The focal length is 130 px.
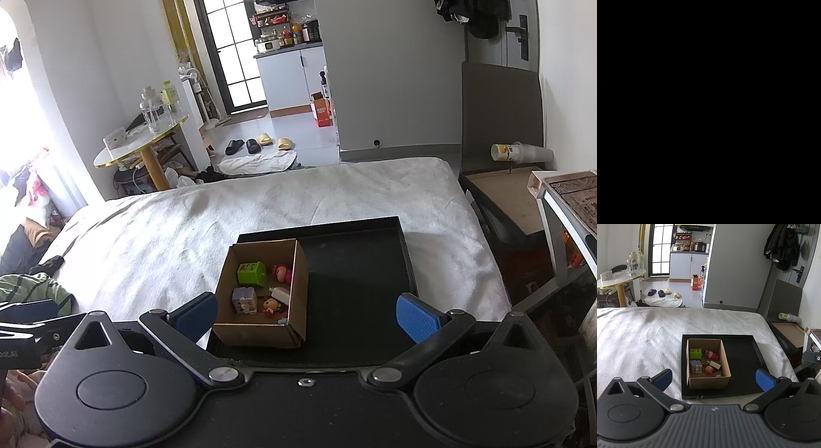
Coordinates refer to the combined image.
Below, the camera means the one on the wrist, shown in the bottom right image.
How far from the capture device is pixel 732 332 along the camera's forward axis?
2.543 feet

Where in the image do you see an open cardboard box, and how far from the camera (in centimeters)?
(708,381), 41.7 centimeters

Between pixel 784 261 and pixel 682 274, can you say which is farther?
pixel 682 274

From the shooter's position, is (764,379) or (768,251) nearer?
(764,379)

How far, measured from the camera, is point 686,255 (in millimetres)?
2319

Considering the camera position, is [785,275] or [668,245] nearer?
[785,275]

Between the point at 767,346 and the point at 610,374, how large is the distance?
0.85m

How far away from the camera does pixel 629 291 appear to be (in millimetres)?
1514

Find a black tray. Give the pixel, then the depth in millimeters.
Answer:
(744, 358), 616 millimeters

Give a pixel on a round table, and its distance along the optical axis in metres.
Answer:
(618,279), 0.776 metres

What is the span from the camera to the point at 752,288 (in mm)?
1745

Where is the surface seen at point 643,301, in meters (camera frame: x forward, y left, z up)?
(1.803, 1.034, 0.545)

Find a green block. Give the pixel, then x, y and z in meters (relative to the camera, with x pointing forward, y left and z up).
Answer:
(696,353), at (0.530, 0.054, -0.074)

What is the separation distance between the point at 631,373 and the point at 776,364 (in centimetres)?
70.4

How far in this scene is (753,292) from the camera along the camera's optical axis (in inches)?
70.51

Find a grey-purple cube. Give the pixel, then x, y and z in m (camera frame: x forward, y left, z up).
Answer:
[696,366], at (0.487, 0.050, -0.119)

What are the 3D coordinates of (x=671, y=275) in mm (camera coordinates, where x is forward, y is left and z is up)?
(2595, 855, 1361)

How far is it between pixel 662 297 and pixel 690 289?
0.64 m

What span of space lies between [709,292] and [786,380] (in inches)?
71.21

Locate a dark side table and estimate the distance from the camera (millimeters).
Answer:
(790, 334), 870 millimeters

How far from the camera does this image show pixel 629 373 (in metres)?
0.47

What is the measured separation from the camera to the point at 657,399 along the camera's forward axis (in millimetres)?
64

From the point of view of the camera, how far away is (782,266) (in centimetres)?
116.4
